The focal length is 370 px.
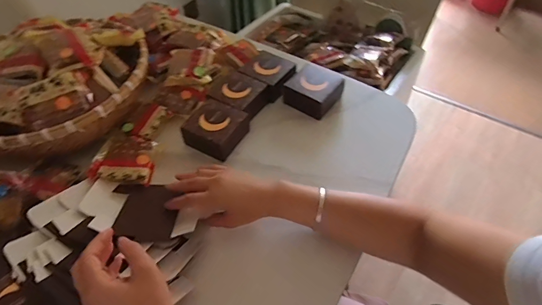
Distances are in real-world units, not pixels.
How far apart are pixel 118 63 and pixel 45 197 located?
0.828 ft

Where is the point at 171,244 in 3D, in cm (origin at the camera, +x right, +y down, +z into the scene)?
(-13.4, 12.3, 49.5)

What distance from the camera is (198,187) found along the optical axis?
0.517 meters

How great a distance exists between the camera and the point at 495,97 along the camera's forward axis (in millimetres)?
1831

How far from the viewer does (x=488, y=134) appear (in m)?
1.541

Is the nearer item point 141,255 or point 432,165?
point 141,255

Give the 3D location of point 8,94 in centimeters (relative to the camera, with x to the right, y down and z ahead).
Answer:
(-40.0, -8.8, 56.3)

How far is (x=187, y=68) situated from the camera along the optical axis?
690 millimetres

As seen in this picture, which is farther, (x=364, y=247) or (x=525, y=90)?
(x=525, y=90)

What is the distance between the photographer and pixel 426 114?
5.370 feet

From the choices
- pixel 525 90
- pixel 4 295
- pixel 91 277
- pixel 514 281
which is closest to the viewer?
pixel 514 281

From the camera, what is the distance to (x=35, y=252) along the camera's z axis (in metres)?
0.476

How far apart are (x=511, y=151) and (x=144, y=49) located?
4.777ft

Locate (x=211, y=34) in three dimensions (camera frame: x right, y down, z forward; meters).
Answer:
(-0.126, -0.250, 0.781)

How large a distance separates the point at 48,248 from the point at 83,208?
6.7cm

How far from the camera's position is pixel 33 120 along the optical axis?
1.835 feet

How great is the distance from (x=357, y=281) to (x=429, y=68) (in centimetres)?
123.3

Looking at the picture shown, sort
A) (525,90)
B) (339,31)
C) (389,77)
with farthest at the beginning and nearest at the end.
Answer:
(525,90) > (339,31) > (389,77)

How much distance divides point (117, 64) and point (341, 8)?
645 mm

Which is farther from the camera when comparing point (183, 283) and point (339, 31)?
point (339, 31)

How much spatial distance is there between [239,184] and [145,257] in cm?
15.7

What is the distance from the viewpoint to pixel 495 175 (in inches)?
56.00

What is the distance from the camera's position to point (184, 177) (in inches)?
22.42
